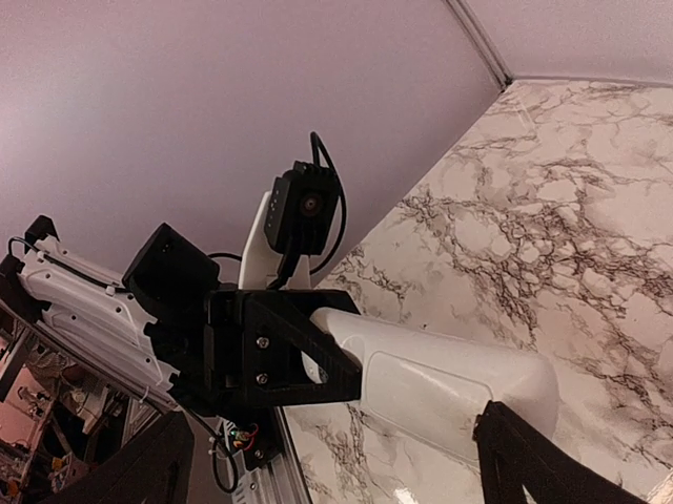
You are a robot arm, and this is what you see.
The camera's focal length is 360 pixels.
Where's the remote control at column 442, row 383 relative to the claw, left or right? right
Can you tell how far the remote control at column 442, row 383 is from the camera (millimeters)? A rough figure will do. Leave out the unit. 112
